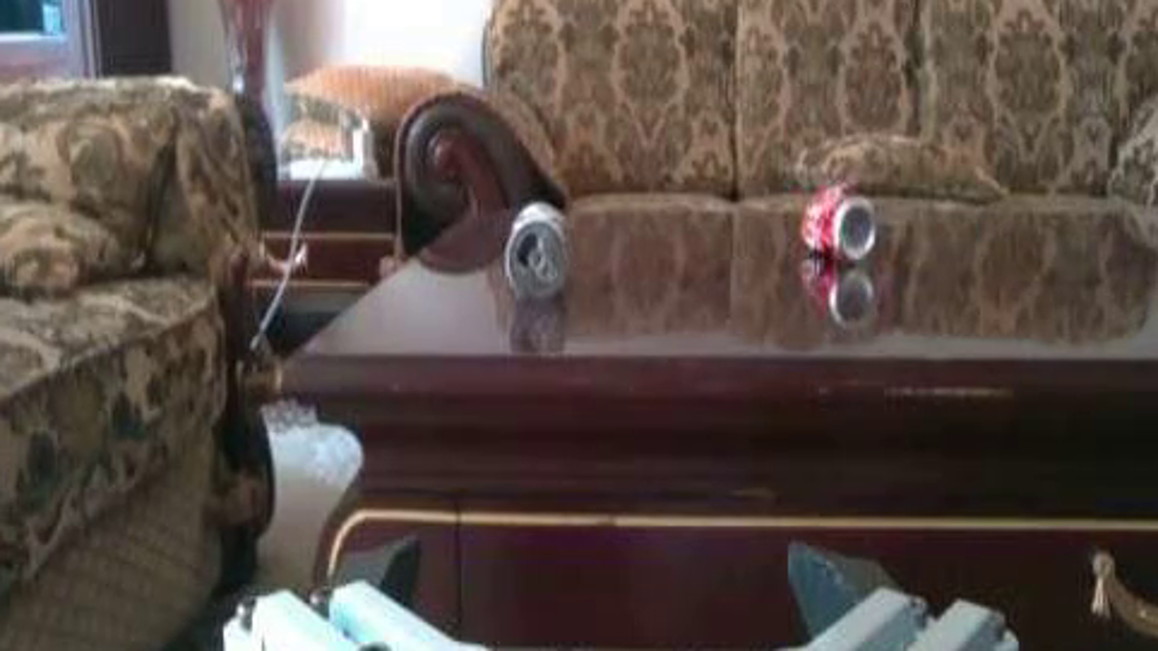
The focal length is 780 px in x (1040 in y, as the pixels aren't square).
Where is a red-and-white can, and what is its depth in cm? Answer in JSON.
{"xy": [837, 217], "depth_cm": 86.7}
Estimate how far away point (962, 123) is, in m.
2.27
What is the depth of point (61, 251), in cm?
101.9
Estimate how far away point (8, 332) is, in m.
0.86
